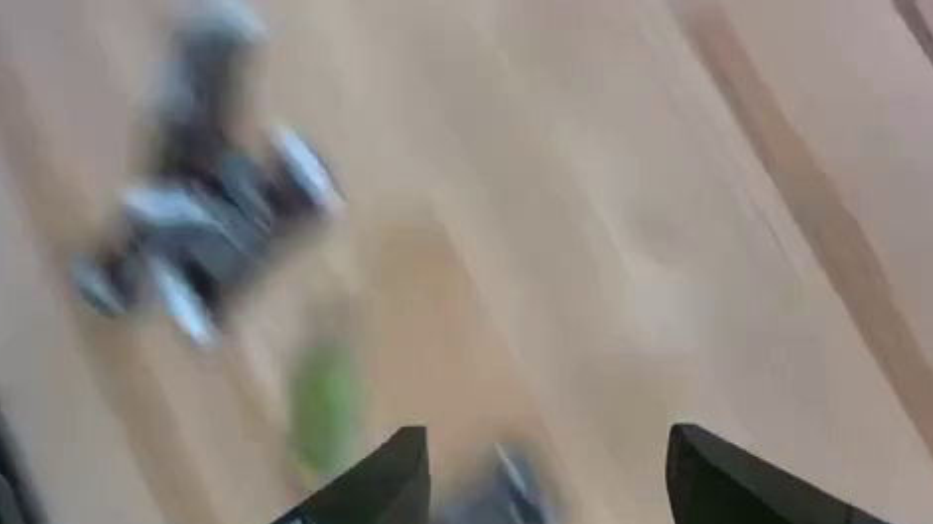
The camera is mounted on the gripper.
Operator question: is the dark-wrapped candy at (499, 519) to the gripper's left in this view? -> Yes.
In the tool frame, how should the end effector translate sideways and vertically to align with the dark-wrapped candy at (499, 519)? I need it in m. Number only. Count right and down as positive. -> [-0.012, 0.059]
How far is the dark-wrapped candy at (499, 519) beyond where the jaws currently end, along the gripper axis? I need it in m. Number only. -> 0.066
